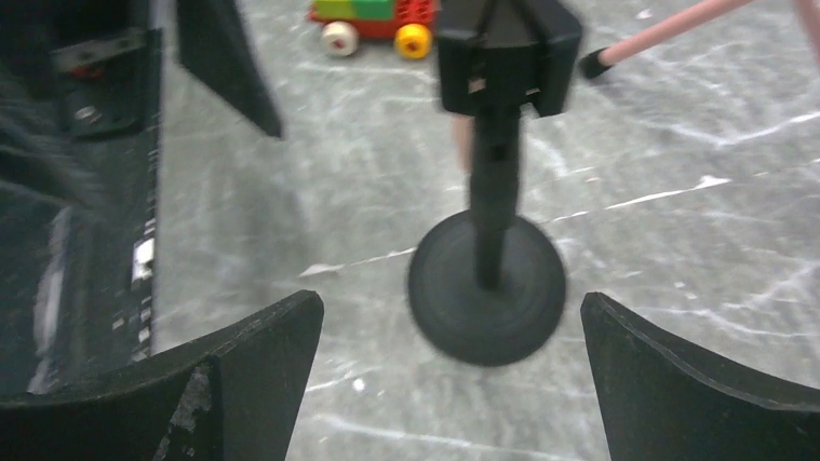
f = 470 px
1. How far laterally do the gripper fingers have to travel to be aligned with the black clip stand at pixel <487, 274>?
right by 1.8 cm
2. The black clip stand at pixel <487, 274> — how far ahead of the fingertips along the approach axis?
9.2 cm
